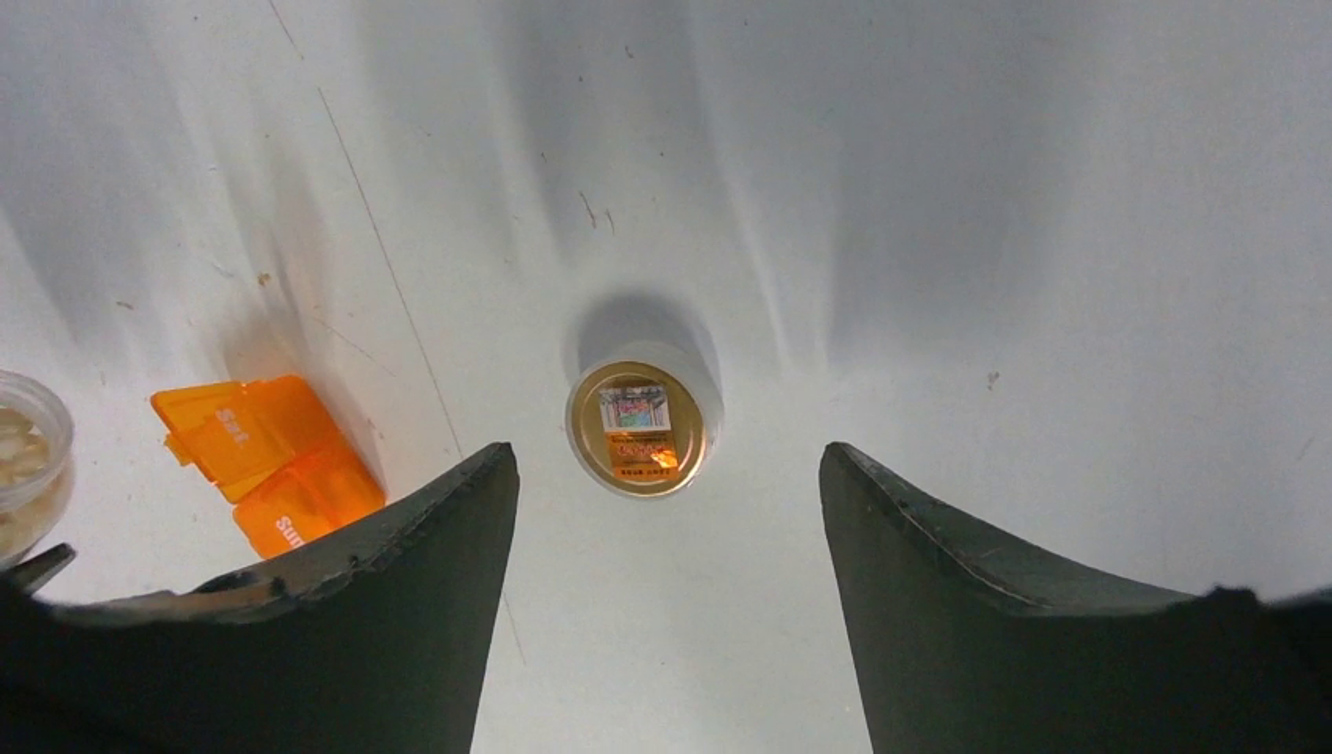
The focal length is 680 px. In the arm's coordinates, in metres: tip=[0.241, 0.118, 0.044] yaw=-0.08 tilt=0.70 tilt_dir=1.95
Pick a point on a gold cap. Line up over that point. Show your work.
Gold cap: at (636, 428)
Going straight down, the gripper lands at: (697, 429)
Error right in the image ≈ -0.016 m
Error up in the image ≈ 0.000 m
Image right, in the arm's axes = (cos(yaw), sin(yaw)) = (cos(-0.08), sin(-0.08)) = (0.997, -0.080)
Image up, in the arm's axes = (-sin(yaw), cos(yaw)) = (0.080, 0.997)
Move = error right × image right + error up × image up = -0.016 × (0.997, -0.080) + 0.000 × (0.080, 0.997) = (-0.016, 0.001) m
New position = tip + move = (0.241, 0.118) + (-0.016, 0.001) = (0.225, 0.119) m
Distance to move = √((-0.016)² + 0.001²) = 0.016 m
Lined up before moving (within 0.02 m)? 0.016 < 0.02, so yes
